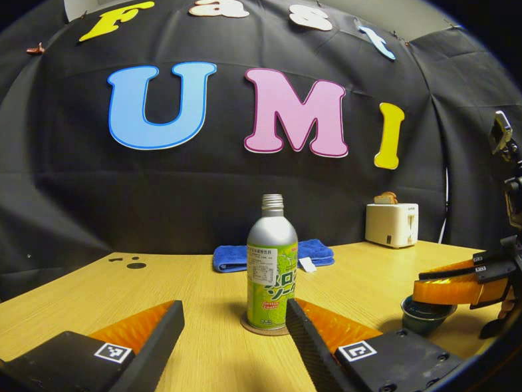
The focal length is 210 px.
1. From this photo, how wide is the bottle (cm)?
5.9 cm.
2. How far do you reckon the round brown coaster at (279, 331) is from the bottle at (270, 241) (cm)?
14.0 cm.
